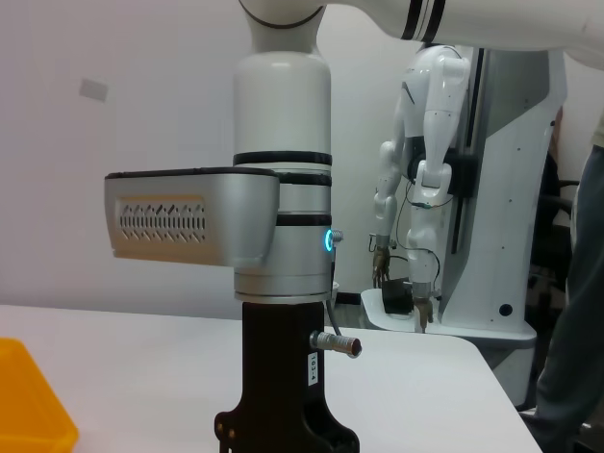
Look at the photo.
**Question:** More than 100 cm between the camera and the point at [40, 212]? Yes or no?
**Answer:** no

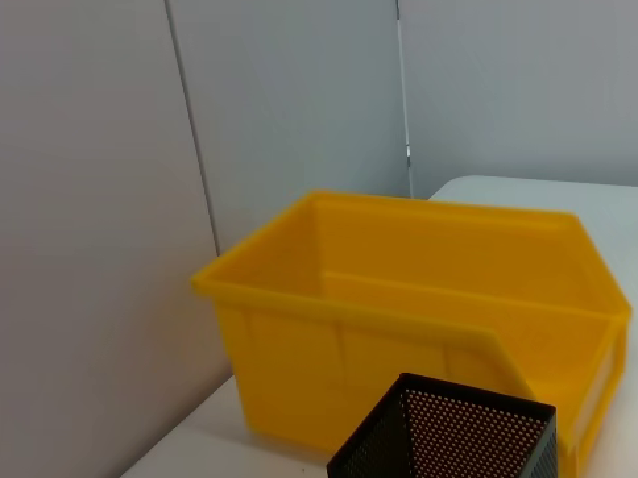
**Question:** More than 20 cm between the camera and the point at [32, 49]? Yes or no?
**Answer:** yes

